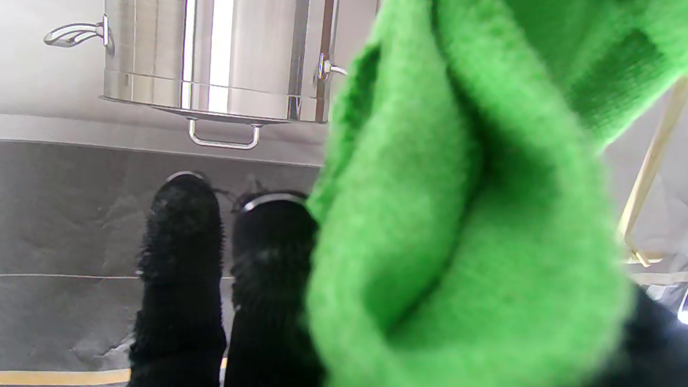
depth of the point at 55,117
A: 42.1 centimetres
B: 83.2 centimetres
A
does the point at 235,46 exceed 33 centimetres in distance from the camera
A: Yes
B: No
A
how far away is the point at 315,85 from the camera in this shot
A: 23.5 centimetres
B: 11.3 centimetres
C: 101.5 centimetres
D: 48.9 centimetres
D
